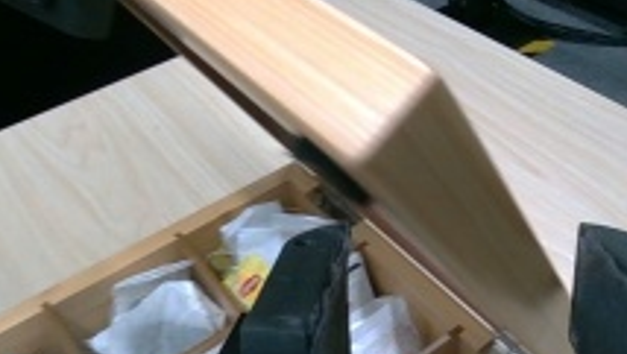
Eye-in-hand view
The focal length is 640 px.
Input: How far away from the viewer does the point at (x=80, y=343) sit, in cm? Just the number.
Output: 32
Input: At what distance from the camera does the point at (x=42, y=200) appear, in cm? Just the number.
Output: 50
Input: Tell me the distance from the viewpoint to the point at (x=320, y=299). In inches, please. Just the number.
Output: 3
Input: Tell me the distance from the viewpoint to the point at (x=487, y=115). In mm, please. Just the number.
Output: 510
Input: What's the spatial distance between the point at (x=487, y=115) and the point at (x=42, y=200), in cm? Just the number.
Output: 35
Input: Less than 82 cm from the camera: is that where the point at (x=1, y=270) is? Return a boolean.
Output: True
